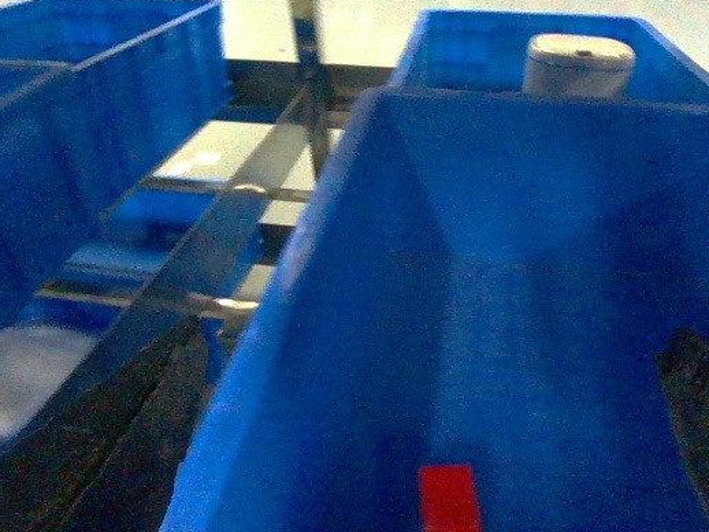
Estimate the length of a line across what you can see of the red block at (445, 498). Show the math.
Physical span: about 3.2 cm
Edges: (420, 498), (477, 498)
Apparent span = 477 - 420 = 57 px
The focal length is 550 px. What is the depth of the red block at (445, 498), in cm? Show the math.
Depth = focal length * physical span / apparent span = 550 * 3.2 / 57 = 30.9 cm
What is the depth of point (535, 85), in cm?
72.5
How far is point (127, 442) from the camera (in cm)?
7.2
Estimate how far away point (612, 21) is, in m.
0.794
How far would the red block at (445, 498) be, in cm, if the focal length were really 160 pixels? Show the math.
Depth = focal length * physical span / apparent span = 160 * 3.2 / 57 = 9.0 cm
